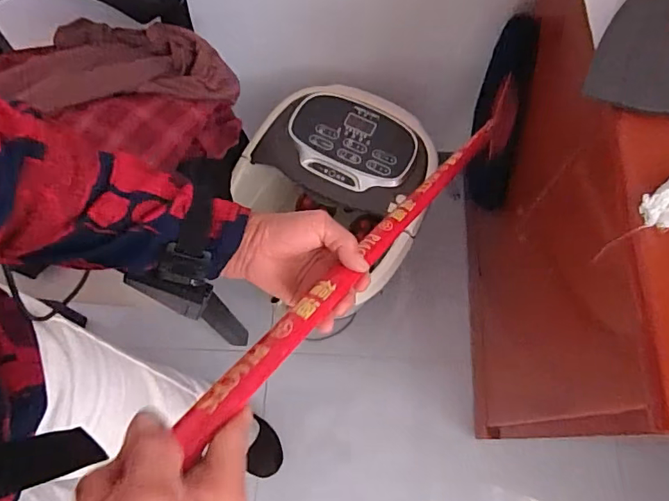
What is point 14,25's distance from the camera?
0.801m

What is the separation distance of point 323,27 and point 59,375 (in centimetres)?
74.8

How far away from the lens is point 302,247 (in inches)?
16.22

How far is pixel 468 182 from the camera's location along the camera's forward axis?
3.360 ft

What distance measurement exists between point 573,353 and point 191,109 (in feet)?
2.628

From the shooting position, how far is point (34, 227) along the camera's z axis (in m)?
0.326

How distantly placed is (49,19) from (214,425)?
783 mm

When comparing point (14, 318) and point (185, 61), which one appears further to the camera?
point (185, 61)

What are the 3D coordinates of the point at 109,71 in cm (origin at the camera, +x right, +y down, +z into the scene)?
(-30.9, -24.6, 70.9)

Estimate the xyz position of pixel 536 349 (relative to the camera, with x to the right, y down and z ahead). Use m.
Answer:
(0.411, 0.202, 0.957)

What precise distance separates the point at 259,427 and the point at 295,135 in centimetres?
59.9

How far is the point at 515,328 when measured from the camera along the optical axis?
3.266 ft

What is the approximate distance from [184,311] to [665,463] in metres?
1.153

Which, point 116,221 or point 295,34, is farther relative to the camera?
point 295,34

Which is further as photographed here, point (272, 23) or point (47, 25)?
point (272, 23)

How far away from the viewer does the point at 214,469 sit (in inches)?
10.05

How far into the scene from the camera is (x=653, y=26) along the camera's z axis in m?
0.454

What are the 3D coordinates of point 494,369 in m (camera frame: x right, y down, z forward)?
(0.336, 0.251, 0.994)

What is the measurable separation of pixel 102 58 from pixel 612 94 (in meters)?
0.656

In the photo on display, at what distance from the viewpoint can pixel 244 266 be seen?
413mm

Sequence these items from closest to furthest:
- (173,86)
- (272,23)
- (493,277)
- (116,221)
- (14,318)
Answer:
(116,221)
(14,318)
(173,86)
(272,23)
(493,277)

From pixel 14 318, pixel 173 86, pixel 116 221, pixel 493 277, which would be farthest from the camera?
pixel 493 277

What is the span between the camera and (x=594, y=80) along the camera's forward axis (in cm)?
44.4
